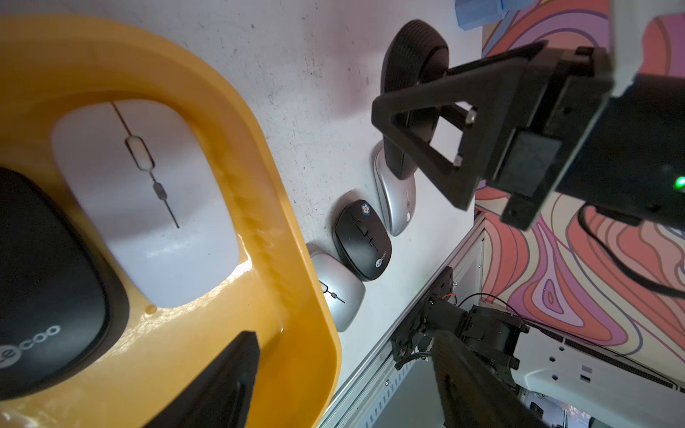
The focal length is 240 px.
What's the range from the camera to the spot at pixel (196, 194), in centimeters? 13 centimeters
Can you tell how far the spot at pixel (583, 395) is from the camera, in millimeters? 267 millimeters
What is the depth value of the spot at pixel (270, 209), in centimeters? 14 centimeters
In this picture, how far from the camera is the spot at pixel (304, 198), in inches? 8 inches
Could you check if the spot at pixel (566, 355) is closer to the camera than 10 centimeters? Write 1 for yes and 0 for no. 0
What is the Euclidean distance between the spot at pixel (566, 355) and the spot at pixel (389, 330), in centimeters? 22 centimeters
